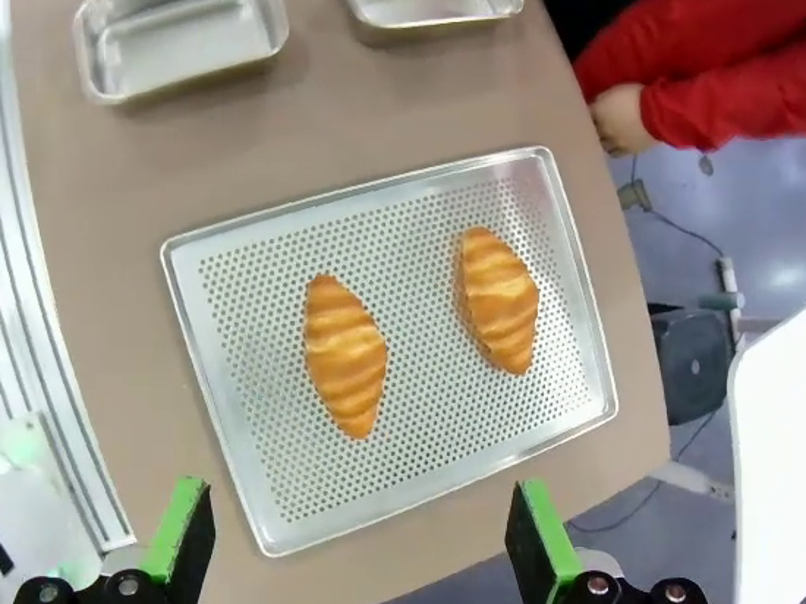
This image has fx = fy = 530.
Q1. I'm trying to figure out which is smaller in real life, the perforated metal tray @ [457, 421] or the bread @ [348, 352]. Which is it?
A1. bread

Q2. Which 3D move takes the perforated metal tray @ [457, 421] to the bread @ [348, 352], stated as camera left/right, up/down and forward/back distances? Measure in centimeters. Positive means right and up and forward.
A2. -10.6, 7.0, -7.2

